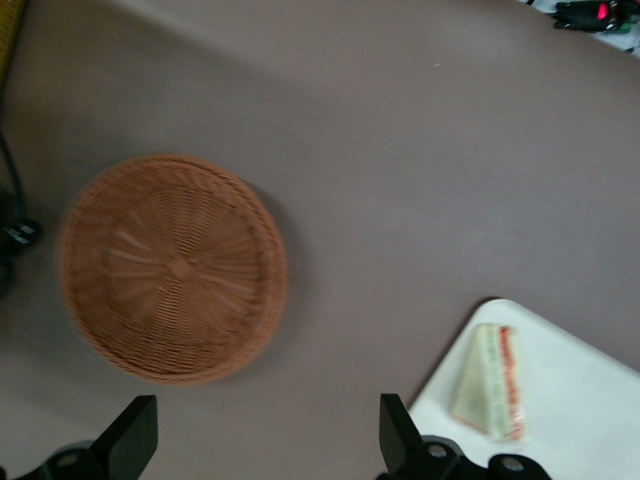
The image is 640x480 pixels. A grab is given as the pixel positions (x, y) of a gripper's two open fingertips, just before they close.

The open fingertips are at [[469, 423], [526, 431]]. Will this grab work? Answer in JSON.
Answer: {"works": true}

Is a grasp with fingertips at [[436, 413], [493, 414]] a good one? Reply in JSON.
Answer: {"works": false, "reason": "finger_hits_object"}

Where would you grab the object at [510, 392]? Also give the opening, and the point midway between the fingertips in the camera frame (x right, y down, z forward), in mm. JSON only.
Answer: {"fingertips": [[474, 395], [526, 393]], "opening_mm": 61, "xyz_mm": [216, 182, 469]}

